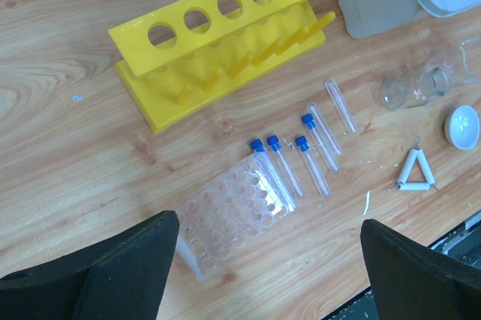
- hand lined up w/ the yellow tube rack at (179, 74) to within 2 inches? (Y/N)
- N
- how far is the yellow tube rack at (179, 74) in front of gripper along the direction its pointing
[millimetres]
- around 212 millimetres
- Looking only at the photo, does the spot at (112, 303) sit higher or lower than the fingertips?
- lower
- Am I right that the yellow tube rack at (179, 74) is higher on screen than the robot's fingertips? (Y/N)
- Y
